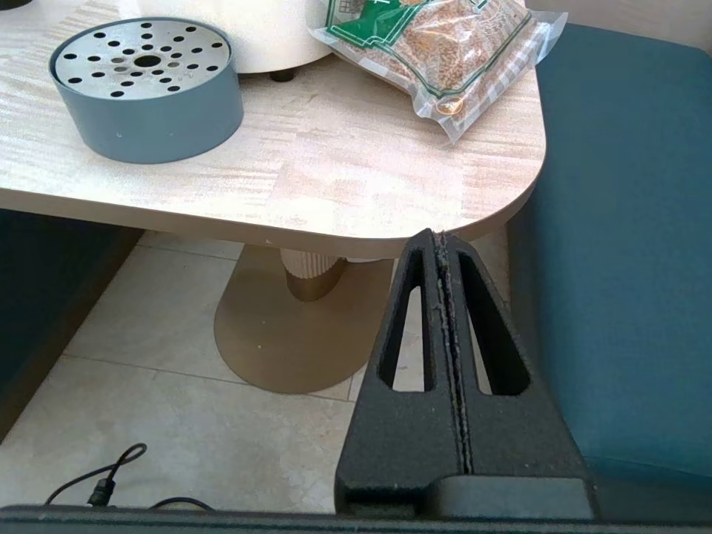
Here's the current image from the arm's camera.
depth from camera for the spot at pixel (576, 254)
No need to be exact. 69 centimetres
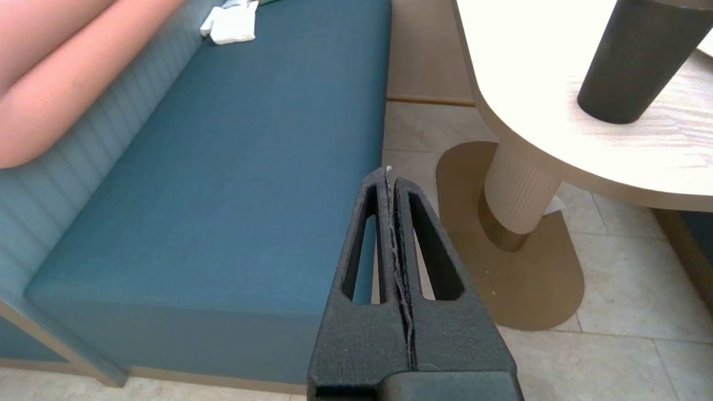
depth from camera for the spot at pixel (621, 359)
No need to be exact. 100 centimetres
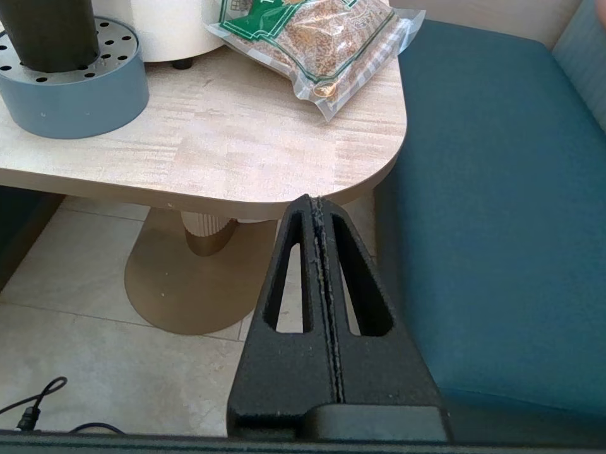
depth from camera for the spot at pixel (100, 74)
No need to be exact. 30 centimetres
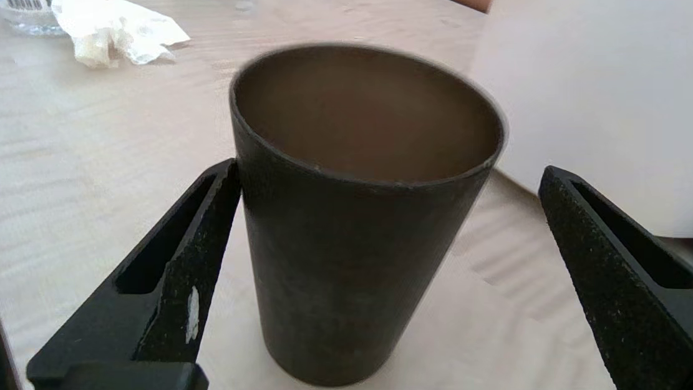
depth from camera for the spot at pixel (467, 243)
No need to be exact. 24 centimetres
